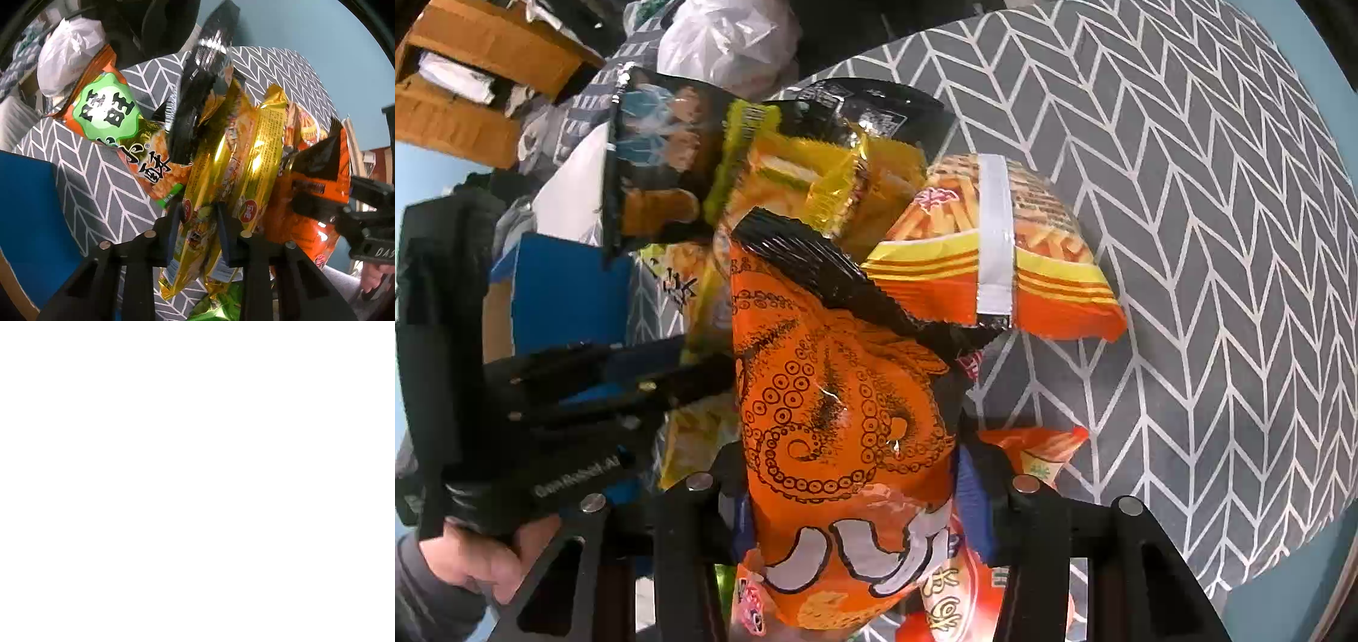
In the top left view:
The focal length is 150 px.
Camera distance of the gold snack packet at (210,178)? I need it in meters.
0.095m
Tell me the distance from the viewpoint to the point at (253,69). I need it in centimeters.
20.8cm
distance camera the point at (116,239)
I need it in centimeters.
14.2cm
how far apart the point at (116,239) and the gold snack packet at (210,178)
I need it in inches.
5.3in
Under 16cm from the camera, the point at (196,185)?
yes
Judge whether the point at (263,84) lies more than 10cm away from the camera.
yes
